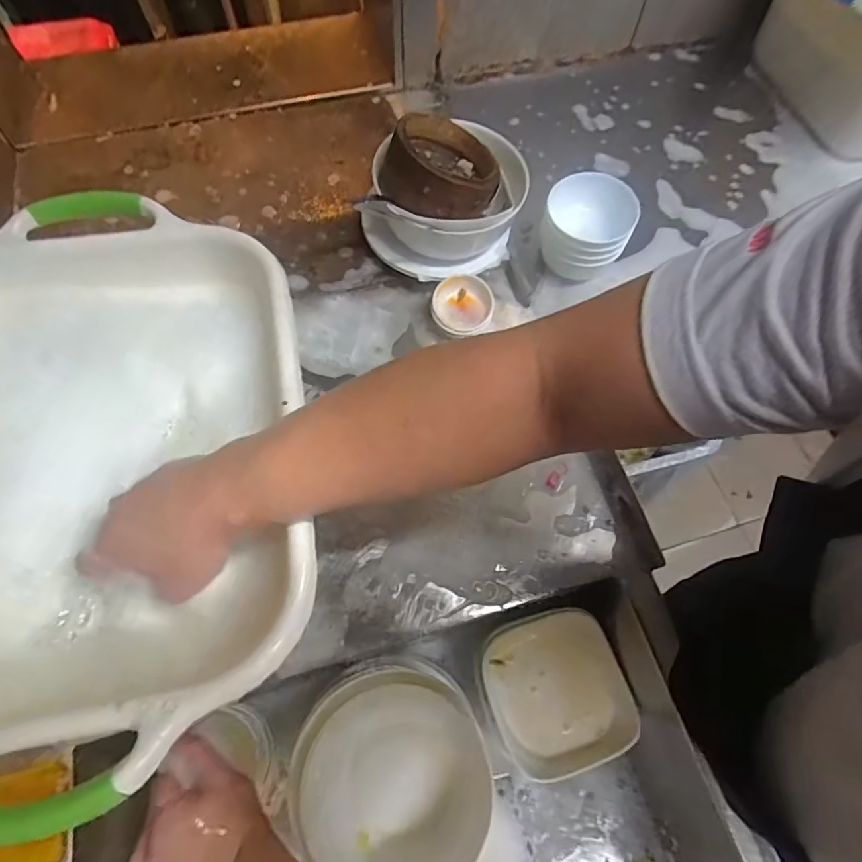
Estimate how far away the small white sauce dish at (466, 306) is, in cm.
64.1
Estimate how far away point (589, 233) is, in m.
0.594
